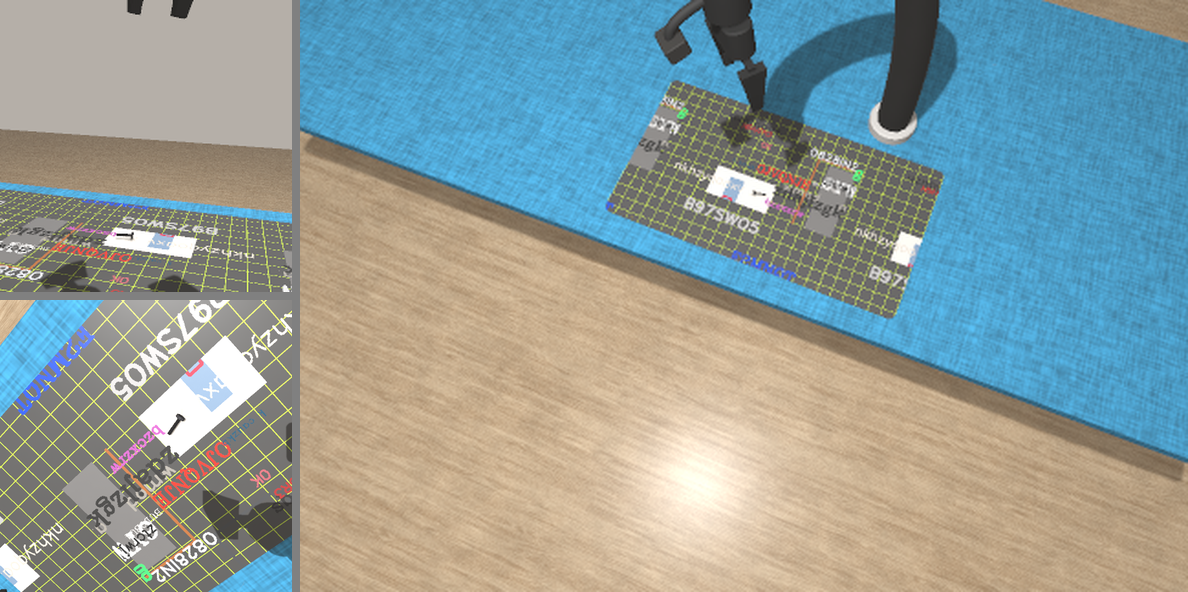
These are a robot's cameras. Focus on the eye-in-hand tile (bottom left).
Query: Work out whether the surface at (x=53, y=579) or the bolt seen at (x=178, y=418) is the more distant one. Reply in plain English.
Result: It would be the surface at (x=53, y=579).
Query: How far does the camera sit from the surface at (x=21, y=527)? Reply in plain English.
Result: That's 0.472 m.
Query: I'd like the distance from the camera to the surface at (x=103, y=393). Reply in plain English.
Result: Around 0.402 m.
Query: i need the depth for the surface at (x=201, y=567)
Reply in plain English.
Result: Depth: 0.442 m.
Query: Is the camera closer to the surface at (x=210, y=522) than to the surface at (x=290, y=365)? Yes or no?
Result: no
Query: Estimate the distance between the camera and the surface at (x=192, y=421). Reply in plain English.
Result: The surface at (x=192, y=421) sits about 0.392 m away.
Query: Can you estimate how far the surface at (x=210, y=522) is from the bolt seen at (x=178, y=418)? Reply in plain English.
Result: The distance is about 0.125 m.
